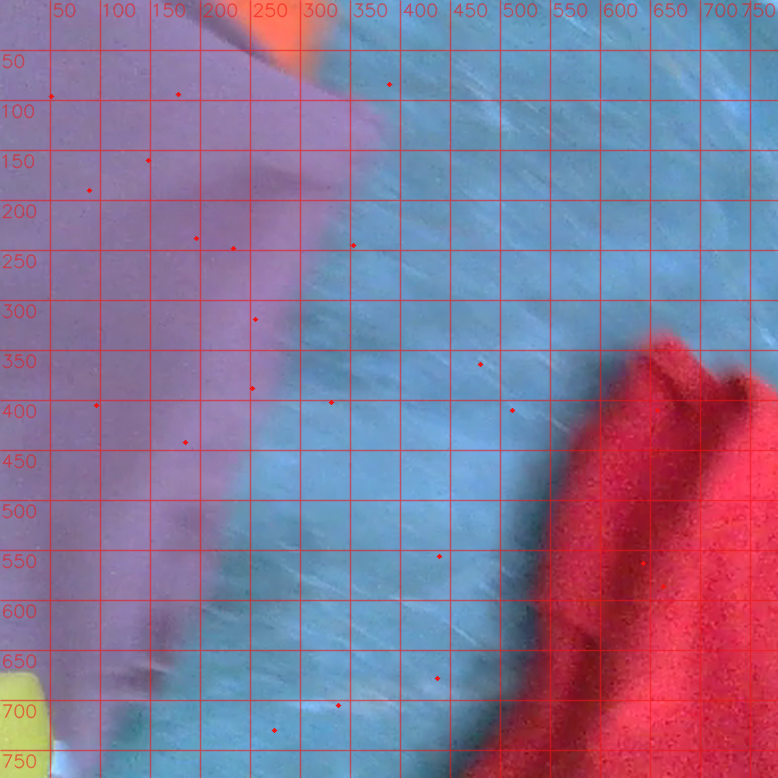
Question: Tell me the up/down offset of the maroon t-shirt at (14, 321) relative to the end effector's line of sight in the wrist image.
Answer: 0.4 inches up

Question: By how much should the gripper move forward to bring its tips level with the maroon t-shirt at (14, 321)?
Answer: 4.1 inches

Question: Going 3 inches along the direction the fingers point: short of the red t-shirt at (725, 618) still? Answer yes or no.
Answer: Yes

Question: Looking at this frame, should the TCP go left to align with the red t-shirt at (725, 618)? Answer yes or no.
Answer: No

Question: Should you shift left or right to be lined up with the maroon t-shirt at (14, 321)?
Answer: Left

